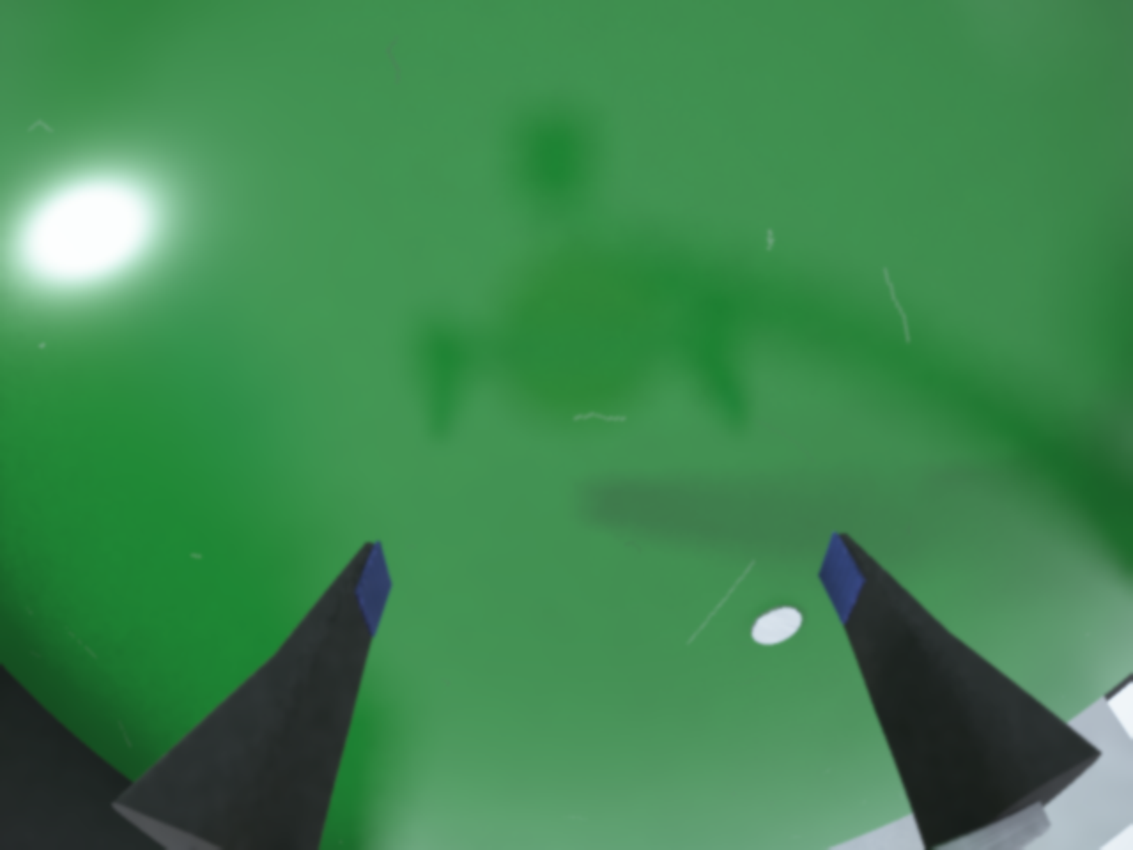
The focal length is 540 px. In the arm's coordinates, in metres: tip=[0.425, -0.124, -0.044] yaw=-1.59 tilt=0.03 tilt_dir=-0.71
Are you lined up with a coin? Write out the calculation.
Coin: pixel (776, 624)
Spot straight below the gripper: (600, 478)
Error right in the picture ≈ 0.065 m
Error up in the picture ≈ -0.064 m
Picture right, in the arm's axes = (cos(yaw), sin(yaw)) = (cos(-1.59), sin(-1.59)) = (-0.019, -1.000)
Picture up, in the arm's axes = (-sin(yaw), cos(yaw)) = (1.000, -0.019)
Move = error right · picture right + error up · picture up = 0.065 · (-0.019, -1.000) + (-0.064) · (1.000, -0.019) = (-0.065, -0.064) m
New position = tip + move = (0.425, -0.124) + (-0.065, -0.064) = (0.360, -0.188) m
Length of the move = √((-0.065)² + (-0.064)²) = 0.091 m
Lined up (within 0.02 m)? 0.091 ≥ 0.02, so no
